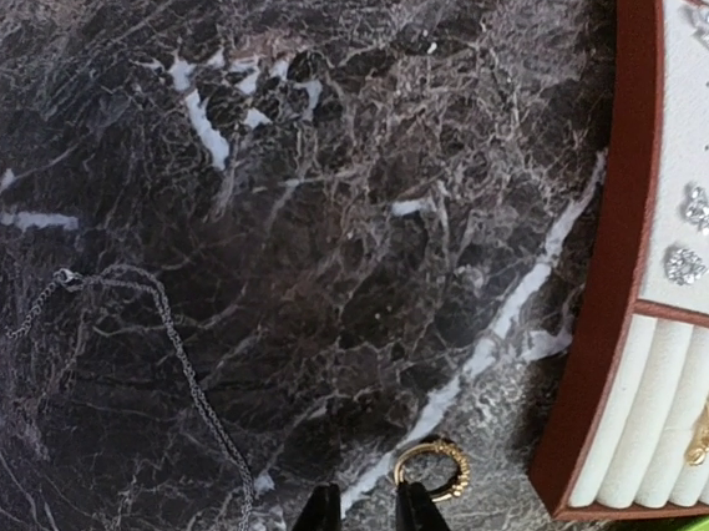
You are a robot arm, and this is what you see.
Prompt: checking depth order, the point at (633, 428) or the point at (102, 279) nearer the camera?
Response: The point at (633, 428).

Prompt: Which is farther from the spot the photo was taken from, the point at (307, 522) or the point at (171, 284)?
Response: The point at (171, 284).

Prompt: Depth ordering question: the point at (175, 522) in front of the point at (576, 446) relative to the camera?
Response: No.

